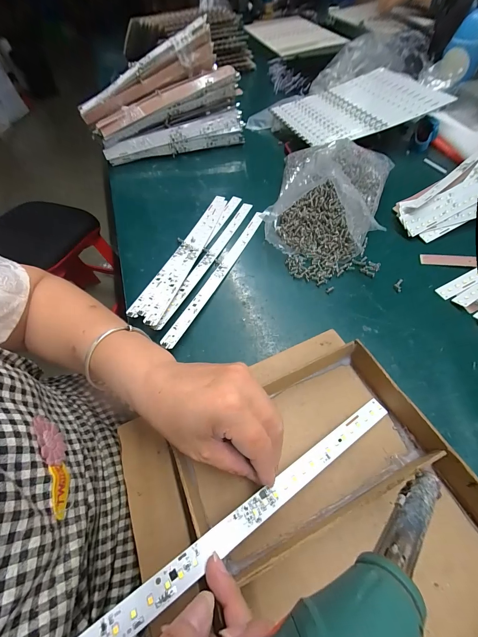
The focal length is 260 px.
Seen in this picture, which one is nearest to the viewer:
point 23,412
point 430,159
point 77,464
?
point 23,412

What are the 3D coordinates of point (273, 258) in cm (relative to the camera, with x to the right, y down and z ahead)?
(5.1, -8.9, 38.7)

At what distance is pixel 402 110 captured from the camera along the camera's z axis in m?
0.537

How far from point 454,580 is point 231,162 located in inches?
29.00

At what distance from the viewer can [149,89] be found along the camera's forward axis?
54.0cm

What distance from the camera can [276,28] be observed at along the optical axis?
3.930ft

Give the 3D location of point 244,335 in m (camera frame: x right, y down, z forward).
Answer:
(0.006, 0.020, 0.320)

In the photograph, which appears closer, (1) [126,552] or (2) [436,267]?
(1) [126,552]

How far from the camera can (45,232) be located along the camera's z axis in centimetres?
96.1

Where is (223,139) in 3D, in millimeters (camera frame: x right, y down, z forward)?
(-34, -404, 593)

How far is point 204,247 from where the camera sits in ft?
1.322

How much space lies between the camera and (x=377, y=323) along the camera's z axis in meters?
0.319

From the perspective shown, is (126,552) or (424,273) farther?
(424,273)

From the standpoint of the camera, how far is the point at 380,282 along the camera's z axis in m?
0.357

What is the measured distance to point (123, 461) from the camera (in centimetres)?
24.5

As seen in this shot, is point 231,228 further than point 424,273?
Yes

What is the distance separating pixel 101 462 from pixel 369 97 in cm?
85.1

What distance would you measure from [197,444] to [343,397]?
0.517 feet

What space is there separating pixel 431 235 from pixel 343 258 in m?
0.147

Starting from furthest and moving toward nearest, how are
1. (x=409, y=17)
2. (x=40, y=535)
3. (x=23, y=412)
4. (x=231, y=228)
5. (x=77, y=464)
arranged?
(x=409, y=17) > (x=231, y=228) > (x=77, y=464) > (x=23, y=412) > (x=40, y=535)

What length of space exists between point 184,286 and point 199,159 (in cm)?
39.9

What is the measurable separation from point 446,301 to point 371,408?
18.6cm

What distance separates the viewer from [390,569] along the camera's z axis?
109 millimetres
